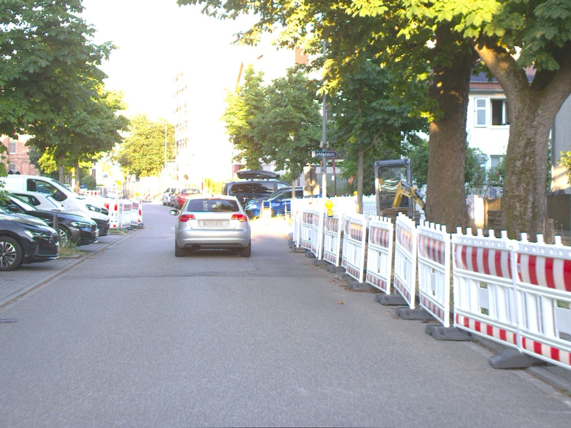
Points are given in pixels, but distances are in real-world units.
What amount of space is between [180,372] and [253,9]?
48.0 feet

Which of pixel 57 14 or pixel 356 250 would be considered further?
pixel 57 14

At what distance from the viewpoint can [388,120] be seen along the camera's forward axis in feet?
129

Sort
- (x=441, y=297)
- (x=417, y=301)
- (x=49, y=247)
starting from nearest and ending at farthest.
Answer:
(x=441, y=297)
(x=417, y=301)
(x=49, y=247)

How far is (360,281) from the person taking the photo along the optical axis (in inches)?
808

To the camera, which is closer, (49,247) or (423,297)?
(423,297)

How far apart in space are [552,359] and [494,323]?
1631mm

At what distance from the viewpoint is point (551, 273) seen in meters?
10.1

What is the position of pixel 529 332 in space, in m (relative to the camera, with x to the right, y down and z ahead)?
(2.15, 1.04, 10.79)

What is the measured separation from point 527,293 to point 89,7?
19.0 meters

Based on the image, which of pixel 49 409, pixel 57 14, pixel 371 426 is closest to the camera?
pixel 371 426

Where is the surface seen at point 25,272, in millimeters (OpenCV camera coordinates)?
(-4625, 1029, 21724)

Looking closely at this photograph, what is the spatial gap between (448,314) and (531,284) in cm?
284

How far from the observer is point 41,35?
27637mm

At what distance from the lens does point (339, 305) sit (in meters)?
16.0

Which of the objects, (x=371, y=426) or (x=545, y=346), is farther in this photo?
(x=545, y=346)

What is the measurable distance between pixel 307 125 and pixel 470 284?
4471 centimetres

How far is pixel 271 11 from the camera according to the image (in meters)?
25.2

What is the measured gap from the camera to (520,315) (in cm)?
1098

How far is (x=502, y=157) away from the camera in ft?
184

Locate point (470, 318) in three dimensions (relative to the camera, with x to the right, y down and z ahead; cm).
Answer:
(191, 107, 1263)

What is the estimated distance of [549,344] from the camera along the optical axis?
10312mm

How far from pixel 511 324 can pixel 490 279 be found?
2.46 ft
